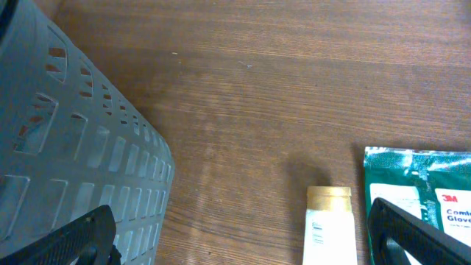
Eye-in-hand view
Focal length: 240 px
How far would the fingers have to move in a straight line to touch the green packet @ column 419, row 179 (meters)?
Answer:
0.285 metres
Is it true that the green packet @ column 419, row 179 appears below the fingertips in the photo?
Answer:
no
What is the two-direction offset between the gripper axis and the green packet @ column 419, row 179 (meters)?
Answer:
right: 0.217 metres and down: 0.099 metres
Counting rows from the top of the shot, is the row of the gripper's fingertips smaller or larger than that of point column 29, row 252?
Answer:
smaller
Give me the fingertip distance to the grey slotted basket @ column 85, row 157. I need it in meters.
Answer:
0.107 metres
